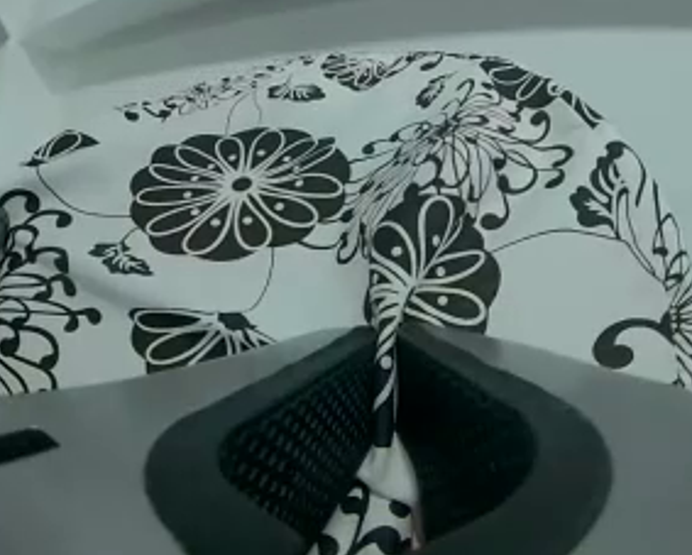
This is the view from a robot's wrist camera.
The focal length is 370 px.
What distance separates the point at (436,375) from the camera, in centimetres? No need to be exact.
It's 9 centimetres away.
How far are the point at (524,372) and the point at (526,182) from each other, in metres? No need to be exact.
approx 0.07 metres
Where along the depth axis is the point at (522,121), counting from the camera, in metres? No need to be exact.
Somewhere near 0.12 metres.
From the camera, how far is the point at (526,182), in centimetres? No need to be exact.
About 12 centimetres from the camera.
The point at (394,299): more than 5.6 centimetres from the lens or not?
Yes
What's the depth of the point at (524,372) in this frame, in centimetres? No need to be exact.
The point at (524,372) sits about 8 centimetres away.
